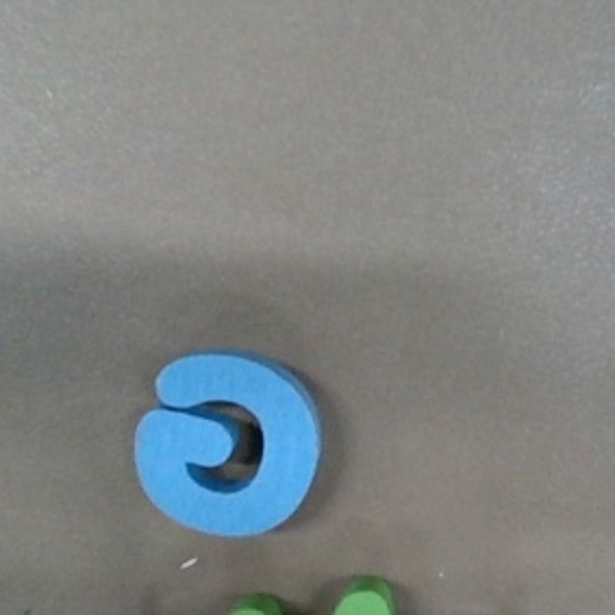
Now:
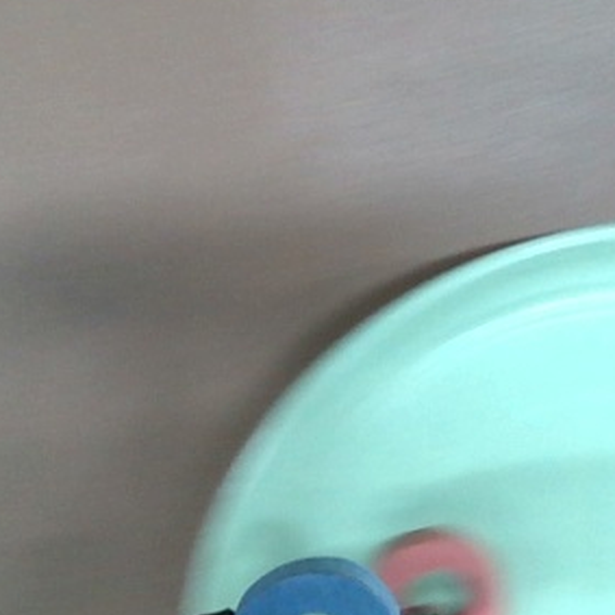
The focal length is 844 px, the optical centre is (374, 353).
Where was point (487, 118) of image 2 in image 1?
out of view
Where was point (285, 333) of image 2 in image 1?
out of view
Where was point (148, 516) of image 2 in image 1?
out of view
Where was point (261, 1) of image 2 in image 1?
out of view
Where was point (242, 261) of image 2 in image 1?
out of view
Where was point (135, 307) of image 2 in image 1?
out of view
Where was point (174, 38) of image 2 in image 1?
out of view
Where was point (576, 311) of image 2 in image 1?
out of view
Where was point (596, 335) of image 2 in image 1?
out of view
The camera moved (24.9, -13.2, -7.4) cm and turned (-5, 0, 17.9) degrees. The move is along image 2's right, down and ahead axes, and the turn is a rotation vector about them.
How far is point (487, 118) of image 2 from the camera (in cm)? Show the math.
In image 1: out of view, so can't triangulate
Depth ≈ 18.6 cm
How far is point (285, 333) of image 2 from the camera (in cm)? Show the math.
In image 1: out of view, so can't triangulate
Depth ≈ 19.6 cm
